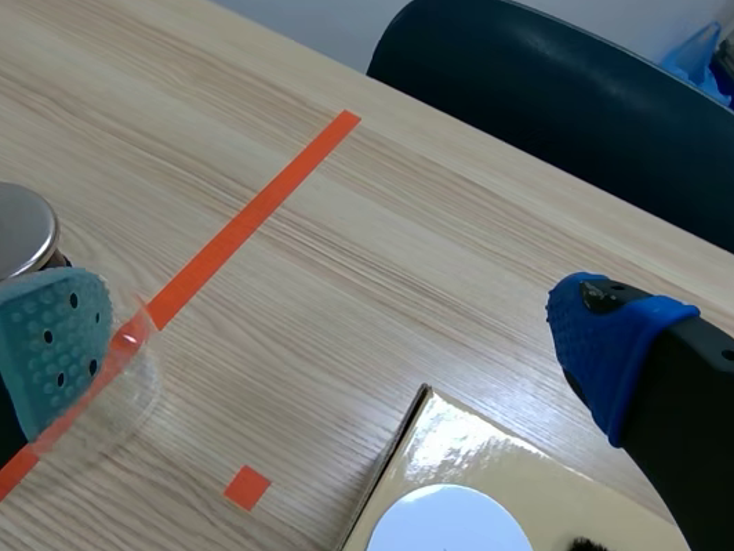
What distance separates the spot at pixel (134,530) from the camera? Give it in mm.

Depth: 289 mm.

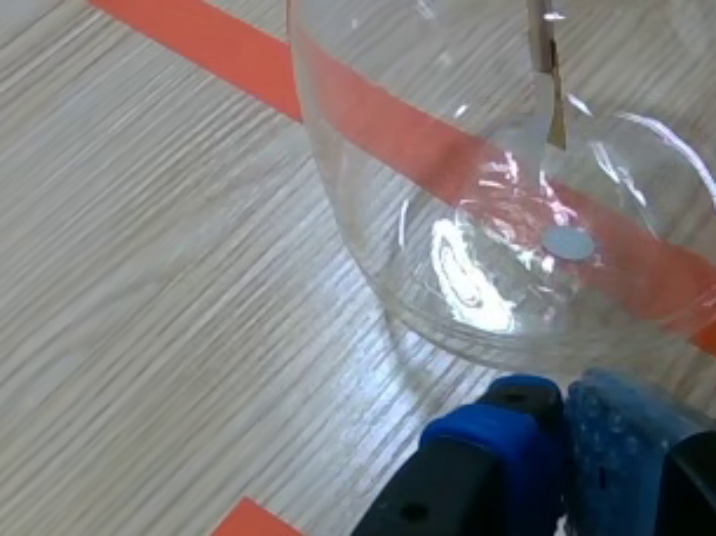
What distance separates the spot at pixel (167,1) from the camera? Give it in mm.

Depth: 303 mm.

